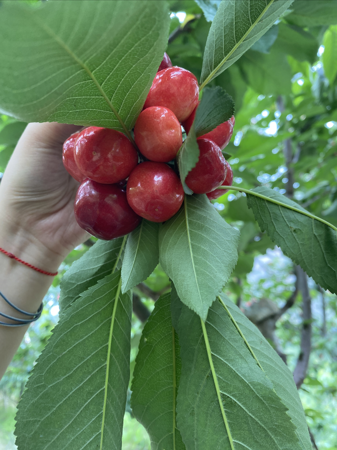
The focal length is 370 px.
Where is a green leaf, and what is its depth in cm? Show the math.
Position in the image: (197, 253)
Opposite edges: (195, 195), (203, 319)
Size in pixels = sqrt((203 - 195)^2 + (319 - 195)^2) = 124 px
True size ≈ 4.7 cm
Distance = focal length * true size / size in pixels = 370 * 4.7 / 124 = 14.0 cm
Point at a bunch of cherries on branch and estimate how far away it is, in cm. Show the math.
Position in the image: (154, 172)
Opposite edges: (77, 220), (233, 116)
Size in pixels = sqrt((233 - 77)^2 + (220 - 116)^2) = 187 px
True size ≈ 7.3 cm
Distance = focal length * true size / size in pixels = 370 * 7.3 / 187 = 14.4 cm
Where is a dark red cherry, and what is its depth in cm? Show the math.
Position in the image: (104, 210)
Opposite edges: (77, 191), (131, 231)
Size in pixels = sqrt((131 - 77)^2 + (231 - 191)^2) = 67 px
True size ≈ 2.8 cm
Distance = focal length * true size / size in pixels = 370 * 2.8 / 67 = 15.5 cm
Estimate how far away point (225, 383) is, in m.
0.16
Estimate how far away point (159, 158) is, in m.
0.15
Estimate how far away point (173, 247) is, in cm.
14.5
